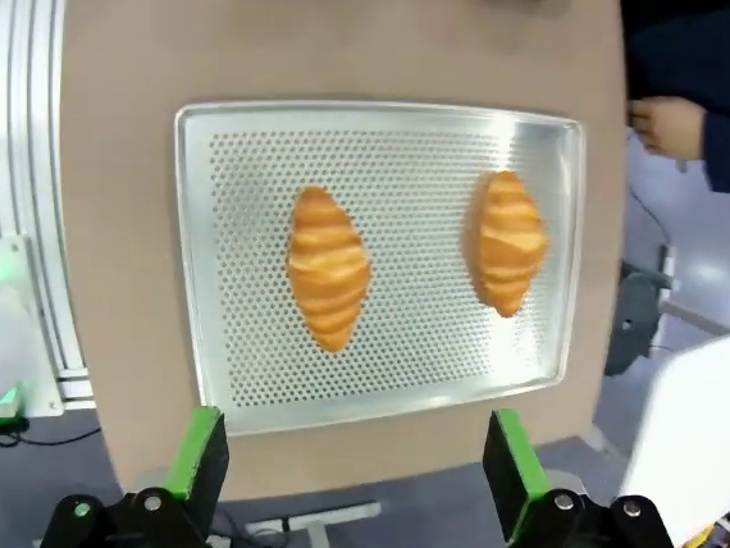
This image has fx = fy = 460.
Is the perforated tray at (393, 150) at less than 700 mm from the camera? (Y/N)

Y

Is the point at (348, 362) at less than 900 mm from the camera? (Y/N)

Y

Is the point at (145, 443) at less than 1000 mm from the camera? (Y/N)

Y

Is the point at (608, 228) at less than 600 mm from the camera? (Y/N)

Y

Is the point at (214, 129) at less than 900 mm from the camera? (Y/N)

Y

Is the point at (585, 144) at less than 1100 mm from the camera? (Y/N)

Y

